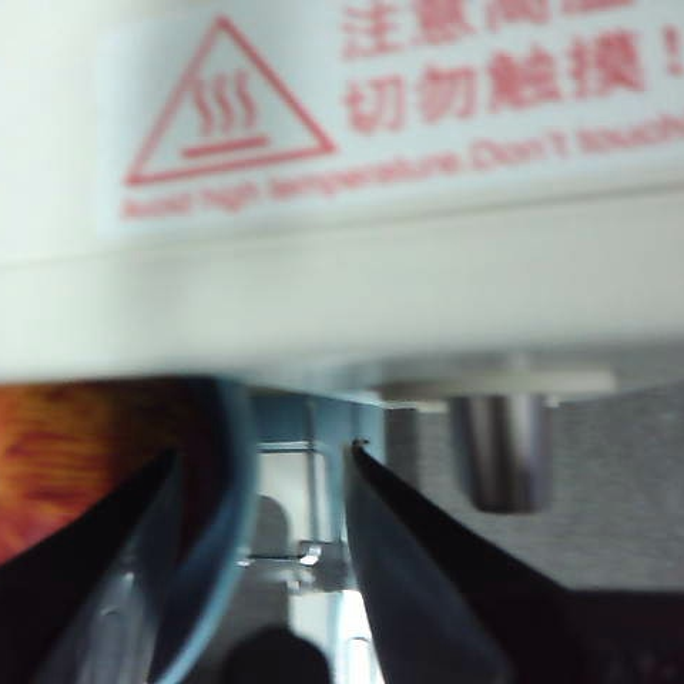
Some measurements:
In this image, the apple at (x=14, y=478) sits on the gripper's left.
